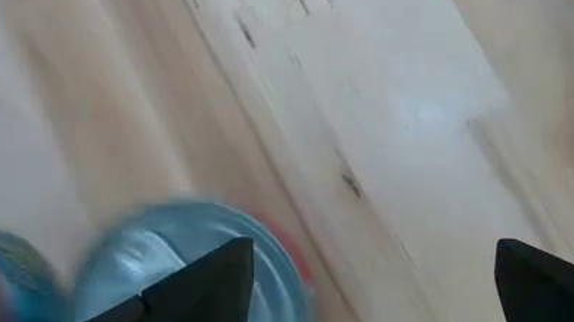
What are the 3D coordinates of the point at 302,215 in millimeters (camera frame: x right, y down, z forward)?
(6, 22, 188)

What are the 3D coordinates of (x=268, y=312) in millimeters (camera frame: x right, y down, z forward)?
(-6, 50, 155)

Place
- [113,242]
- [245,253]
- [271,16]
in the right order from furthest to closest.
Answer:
[271,16] > [113,242] > [245,253]

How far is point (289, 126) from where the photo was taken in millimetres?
193

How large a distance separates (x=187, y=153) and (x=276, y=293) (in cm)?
7.3

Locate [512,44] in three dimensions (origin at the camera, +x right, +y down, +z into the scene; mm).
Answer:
(90, -47, 182)

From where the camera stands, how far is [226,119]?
0.197 m

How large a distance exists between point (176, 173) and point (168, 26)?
6.2cm

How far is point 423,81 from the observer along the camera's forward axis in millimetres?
186

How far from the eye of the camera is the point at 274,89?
7.70 inches

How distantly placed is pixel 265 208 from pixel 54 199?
0.089 metres

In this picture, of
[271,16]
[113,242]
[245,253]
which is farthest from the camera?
[271,16]

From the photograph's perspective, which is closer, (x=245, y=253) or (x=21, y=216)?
(x=245, y=253)

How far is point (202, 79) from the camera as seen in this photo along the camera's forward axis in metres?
0.201

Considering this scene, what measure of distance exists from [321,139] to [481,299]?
0.290 ft

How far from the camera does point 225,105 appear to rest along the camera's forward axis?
0.650 ft

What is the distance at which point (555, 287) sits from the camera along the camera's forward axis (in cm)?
7.7

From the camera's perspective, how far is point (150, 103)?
203mm

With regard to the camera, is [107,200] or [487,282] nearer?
[487,282]

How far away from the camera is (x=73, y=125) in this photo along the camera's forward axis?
0.207m

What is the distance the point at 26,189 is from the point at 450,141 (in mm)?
176

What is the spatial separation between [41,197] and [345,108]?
5.19 inches

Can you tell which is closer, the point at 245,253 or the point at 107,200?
the point at 245,253
